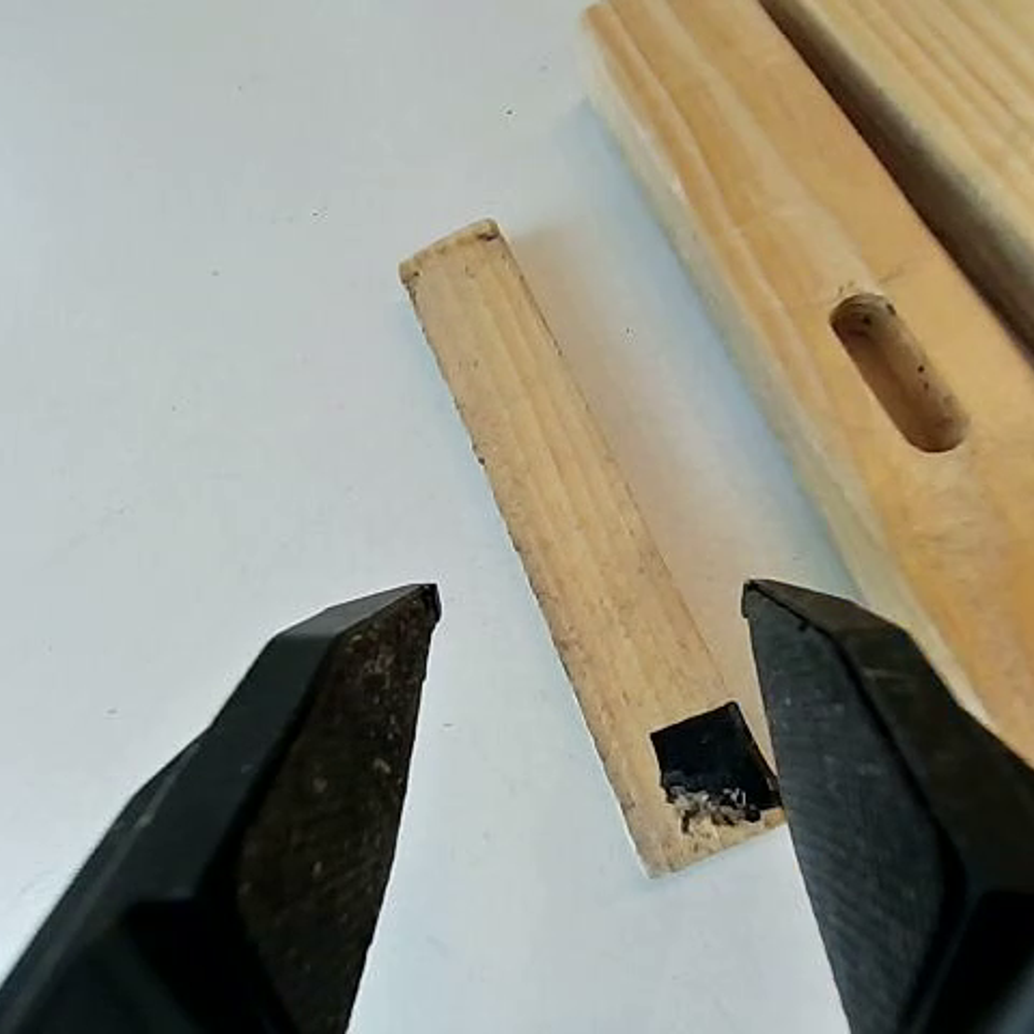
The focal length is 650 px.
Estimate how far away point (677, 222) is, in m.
0.148
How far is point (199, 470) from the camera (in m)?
0.163
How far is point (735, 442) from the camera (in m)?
0.142
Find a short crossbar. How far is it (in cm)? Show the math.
Position in the image: (548, 507)
Edge pixels: (473, 227), (726, 845)
Apparent size = √((726 − 473)² + (845 − 227)²) = 668 px
Real size ≈ 14.1 cm
Distance from the camera = focal length × real size / apparent size = 650 × 14.1 / 668 = 13.7 cm
